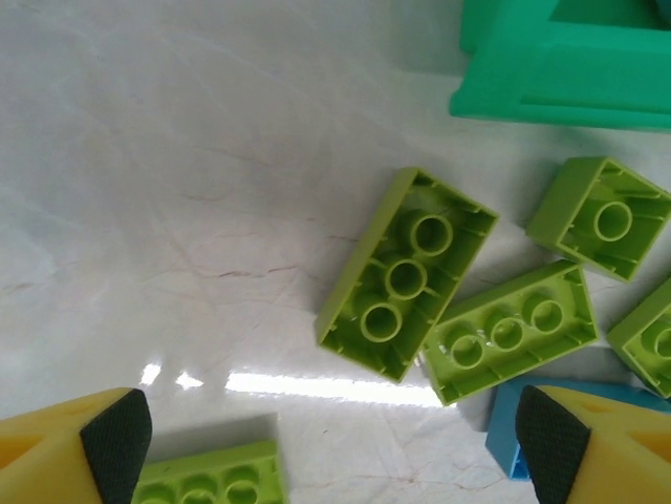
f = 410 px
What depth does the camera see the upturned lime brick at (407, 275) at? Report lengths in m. 0.136
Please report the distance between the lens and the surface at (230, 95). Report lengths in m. 0.135
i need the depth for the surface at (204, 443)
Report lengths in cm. 15.8
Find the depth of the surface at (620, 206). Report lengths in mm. 133
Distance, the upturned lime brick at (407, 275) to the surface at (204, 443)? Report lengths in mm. 101
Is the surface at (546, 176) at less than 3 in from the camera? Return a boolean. false
